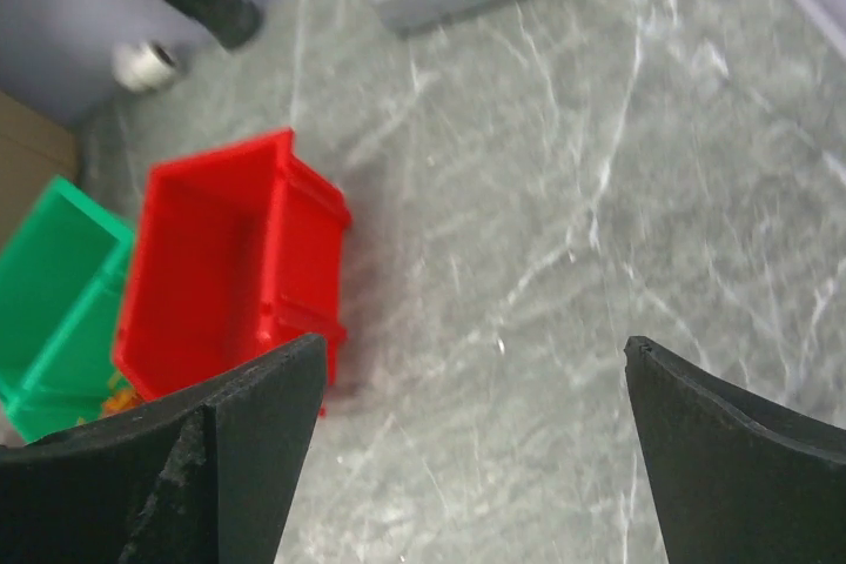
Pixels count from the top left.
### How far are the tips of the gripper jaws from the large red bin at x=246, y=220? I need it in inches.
13.2 in

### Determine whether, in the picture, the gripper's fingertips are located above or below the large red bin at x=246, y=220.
below

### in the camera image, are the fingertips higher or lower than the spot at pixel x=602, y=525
higher

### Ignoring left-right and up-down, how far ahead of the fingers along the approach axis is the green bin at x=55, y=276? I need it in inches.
7.2 in

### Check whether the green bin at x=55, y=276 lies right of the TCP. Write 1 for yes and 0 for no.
0

